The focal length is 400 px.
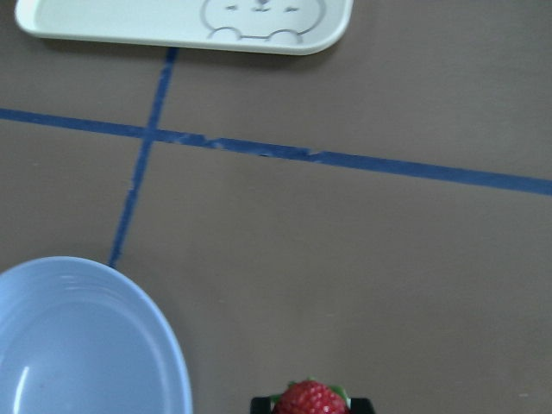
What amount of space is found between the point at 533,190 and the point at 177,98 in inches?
10.35

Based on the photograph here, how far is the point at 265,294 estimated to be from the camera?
0.27m

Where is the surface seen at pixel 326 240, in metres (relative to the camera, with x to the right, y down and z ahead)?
(0.033, 0.023, 0.270)

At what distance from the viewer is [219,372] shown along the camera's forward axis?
0.26 m

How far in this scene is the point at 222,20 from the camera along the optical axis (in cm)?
32.8

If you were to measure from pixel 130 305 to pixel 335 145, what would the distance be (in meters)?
0.18

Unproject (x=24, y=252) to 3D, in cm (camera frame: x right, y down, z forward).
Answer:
(-20.3, 3.7, 31.9)

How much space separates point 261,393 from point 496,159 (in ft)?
0.70

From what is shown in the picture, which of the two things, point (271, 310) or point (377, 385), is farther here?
point (271, 310)

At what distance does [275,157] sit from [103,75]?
17.5 centimetres

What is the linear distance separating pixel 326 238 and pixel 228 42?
0.17m

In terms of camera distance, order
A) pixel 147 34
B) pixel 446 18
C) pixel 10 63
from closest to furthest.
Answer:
pixel 446 18, pixel 147 34, pixel 10 63

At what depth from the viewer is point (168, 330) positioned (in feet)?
0.84

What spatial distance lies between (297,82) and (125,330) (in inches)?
8.65

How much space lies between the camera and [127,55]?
344 mm

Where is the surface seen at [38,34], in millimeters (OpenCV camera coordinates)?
(-216, -156, 360)

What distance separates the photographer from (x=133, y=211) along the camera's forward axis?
30.7cm

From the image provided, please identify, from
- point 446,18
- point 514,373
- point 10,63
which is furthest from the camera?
point 10,63

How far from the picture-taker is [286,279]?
269mm

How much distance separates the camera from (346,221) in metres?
0.27

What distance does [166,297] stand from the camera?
0.932ft

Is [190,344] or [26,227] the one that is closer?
[190,344]
